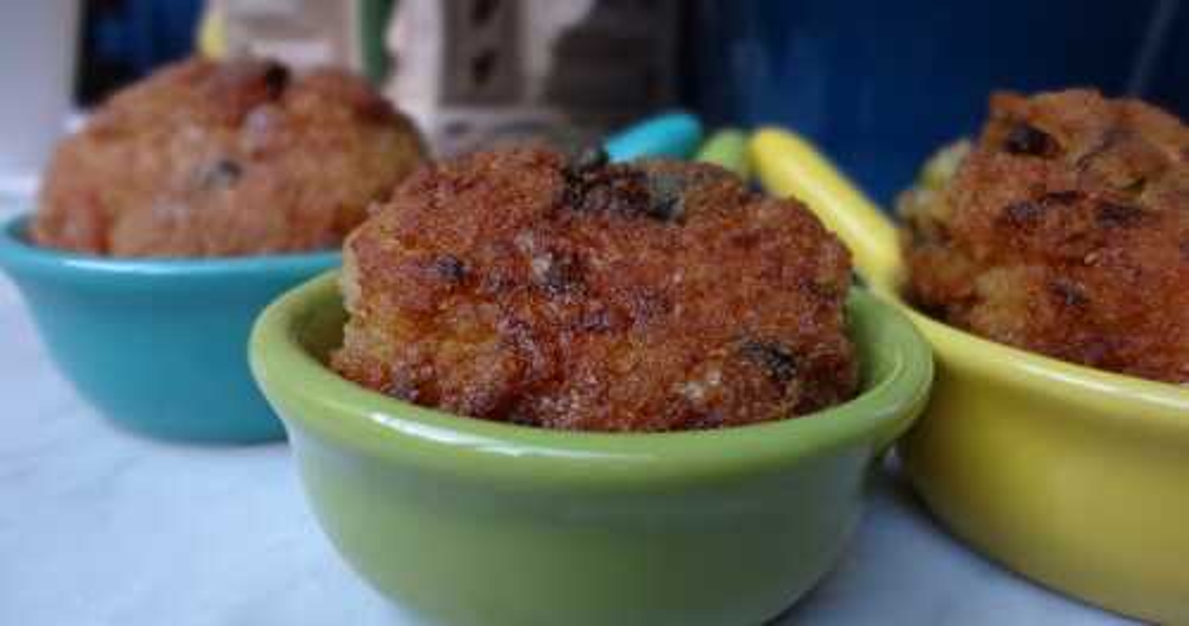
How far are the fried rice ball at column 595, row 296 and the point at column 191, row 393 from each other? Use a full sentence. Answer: Taking depth into account, the fried rice ball at column 595, row 296 and the point at column 191, row 393 are 3.5 inches apart.
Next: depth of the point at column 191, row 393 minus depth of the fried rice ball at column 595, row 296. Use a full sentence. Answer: The additional distance from the camera to the point at column 191, row 393, beyond the fried rice ball at column 595, row 296, is 2.2 inches.
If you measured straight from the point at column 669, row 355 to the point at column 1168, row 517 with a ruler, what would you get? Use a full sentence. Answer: The distance separating the point at column 669, row 355 and the point at column 1168, row 517 is roughly 2.7 inches.
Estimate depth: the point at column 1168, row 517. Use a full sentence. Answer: The estimated depth of the point at column 1168, row 517 from the camera is 7.8 inches.
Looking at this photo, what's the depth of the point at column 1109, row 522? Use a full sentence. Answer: The estimated depth of the point at column 1109, row 522 from the camera is 7.9 inches.
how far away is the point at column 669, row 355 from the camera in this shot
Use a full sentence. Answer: Along the camera's viewing axis, the point at column 669, row 355 is 7.5 inches out.
